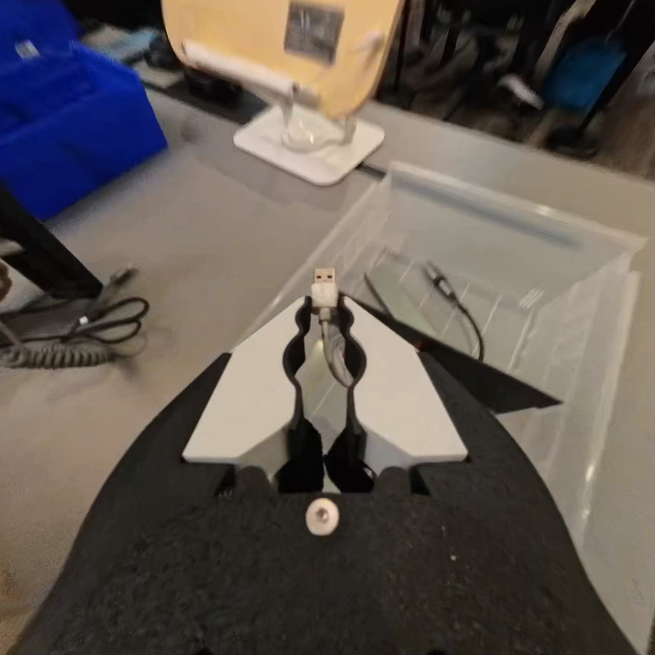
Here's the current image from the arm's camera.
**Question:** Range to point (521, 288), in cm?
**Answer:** Roughly 29.2 cm.

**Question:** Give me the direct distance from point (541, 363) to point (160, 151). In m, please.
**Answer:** About 0.633 m.

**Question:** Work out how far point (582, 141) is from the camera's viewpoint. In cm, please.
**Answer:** Close to 137.2 cm.

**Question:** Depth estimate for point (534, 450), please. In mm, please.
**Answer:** It's 186 mm away.

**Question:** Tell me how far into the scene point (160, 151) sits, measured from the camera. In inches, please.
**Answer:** Point (160, 151) sits about 18.9 in away.

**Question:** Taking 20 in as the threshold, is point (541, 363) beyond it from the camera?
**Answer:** no

